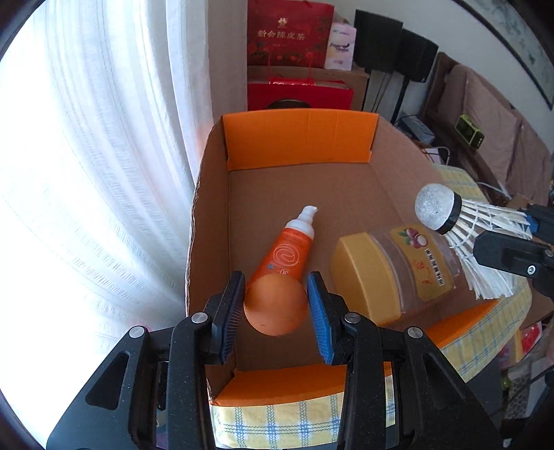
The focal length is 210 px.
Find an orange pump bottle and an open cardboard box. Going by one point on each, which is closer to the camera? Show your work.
Orange pump bottle: pixel (286, 253), depth: about 20.6 cm
Open cardboard box: pixel (298, 145), depth: about 29.6 cm
Compare the depths: 20.6 < 29.6
Answer: orange pump bottle
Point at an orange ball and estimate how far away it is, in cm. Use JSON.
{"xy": [276, 305], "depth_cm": 10.5}
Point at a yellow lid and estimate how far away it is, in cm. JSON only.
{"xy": [391, 273], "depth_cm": 15.3}
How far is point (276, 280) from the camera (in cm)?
11.3
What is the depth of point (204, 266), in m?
0.149
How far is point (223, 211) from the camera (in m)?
0.244
